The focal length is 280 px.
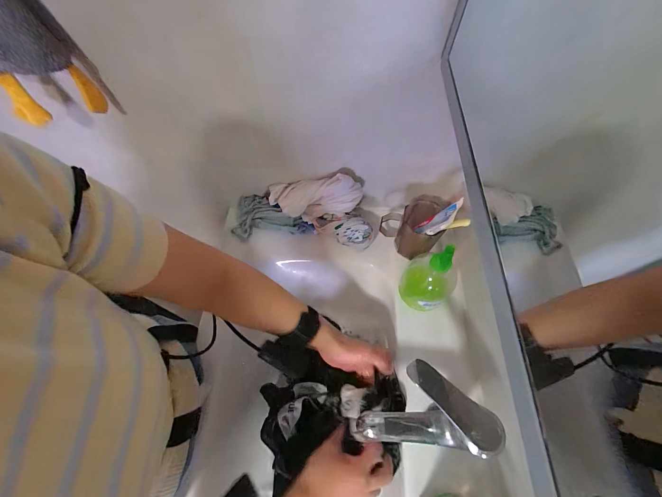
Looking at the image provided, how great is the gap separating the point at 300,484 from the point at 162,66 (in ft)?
1.895

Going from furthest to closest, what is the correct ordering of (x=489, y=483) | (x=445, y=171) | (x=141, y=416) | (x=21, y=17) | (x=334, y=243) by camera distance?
(x=334, y=243)
(x=445, y=171)
(x=489, y=483)
(x=21, y=17)
(x=141, y=416)

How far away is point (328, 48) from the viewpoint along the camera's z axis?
13.58 inches

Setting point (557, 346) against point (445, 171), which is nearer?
point (557, 346)

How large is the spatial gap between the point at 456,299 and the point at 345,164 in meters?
0.315

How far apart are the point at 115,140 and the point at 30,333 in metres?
0.427

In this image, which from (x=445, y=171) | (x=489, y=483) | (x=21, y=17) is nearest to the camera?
(x=21, y=17)

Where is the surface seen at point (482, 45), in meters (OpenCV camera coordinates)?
(0.168, -0.225, 0.315)

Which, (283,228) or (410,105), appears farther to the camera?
(283,228)

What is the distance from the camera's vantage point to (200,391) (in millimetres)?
409

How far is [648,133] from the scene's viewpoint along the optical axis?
1.399ft

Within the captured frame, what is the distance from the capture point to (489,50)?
12.66 inches

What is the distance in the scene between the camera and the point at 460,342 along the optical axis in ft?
1.606

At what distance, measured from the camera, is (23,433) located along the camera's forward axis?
0.167 meters

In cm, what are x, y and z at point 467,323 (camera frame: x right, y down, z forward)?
(23.6, 13.0, 49.3)

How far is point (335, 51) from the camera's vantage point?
0.351 m

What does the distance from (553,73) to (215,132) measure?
48.8cm

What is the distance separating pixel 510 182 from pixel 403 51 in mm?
316

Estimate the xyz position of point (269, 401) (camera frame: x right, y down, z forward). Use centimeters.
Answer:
(-11.0, 27.3, 50.8)

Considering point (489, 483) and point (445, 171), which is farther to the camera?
point (445, 171)

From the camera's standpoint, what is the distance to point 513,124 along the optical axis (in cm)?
42.2

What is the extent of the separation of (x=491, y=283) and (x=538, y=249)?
0.594 feet

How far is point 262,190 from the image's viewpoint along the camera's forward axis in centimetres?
57.3
